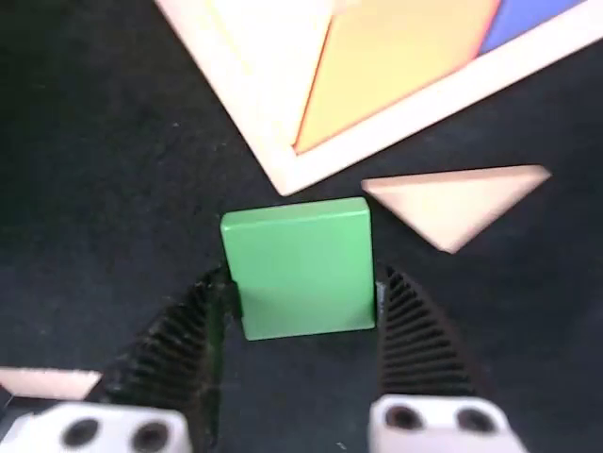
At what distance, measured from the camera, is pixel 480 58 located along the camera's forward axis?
0.123 metres

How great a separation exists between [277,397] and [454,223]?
11.4 cm

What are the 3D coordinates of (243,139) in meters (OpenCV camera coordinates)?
(-0.017, -0.026, 0.140)

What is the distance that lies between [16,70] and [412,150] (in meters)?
0.127

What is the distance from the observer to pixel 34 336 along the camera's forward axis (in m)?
0.181

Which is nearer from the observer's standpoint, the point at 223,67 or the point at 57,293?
the point at 223,67

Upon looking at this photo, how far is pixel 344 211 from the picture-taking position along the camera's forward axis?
12.1cm

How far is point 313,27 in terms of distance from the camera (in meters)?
0.122

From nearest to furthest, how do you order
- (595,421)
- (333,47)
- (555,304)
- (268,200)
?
(333,47) < (268,200) < (555,304) < (595,421)

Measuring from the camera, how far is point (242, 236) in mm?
122

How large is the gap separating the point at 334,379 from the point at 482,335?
2.61 inches

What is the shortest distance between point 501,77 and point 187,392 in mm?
118

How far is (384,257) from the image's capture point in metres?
0.162

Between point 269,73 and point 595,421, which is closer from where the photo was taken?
point 269,73

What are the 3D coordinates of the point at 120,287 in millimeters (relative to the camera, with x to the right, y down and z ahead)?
(-69, 26, 168)

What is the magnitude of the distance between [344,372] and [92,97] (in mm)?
146

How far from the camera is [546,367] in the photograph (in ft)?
0.629

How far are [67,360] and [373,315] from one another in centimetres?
13.7

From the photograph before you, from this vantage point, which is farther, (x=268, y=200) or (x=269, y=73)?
(x=268, y=200)

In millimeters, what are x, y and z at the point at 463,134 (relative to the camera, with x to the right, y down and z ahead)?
(55, -28, 141)

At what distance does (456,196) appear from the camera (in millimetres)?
142

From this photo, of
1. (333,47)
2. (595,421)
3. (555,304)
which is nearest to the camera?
(333,47)

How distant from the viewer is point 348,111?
13.1cm
